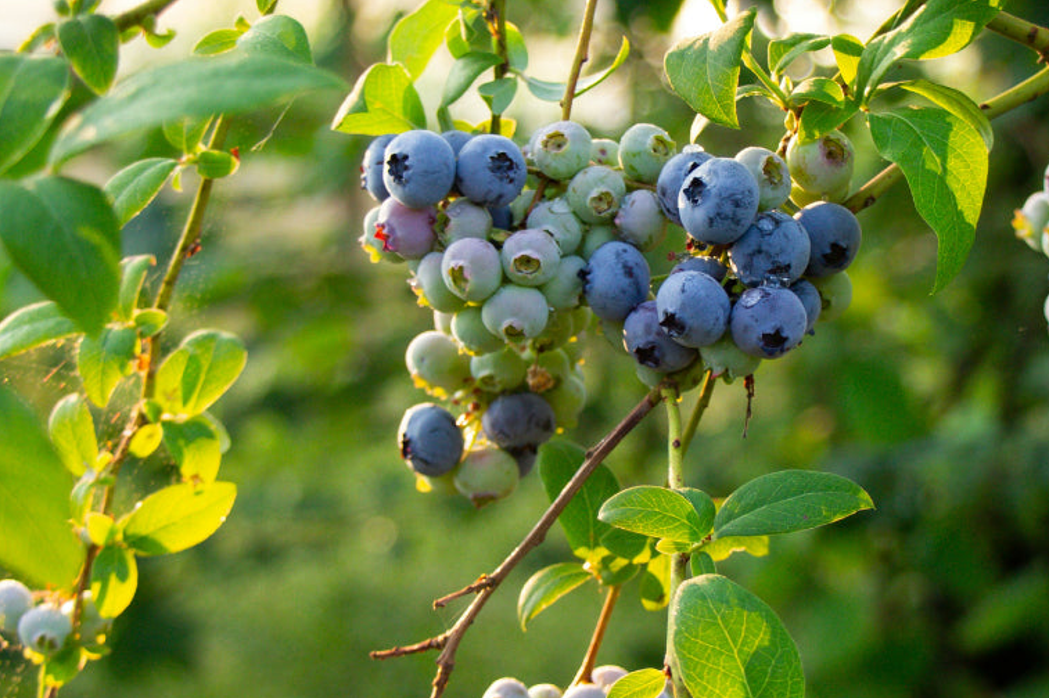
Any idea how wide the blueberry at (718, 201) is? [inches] 0.6 inches
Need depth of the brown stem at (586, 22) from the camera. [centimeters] 30.8 centimeters
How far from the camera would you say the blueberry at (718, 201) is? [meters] 0.277 meters
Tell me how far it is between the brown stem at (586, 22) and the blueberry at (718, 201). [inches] 2.1 inches
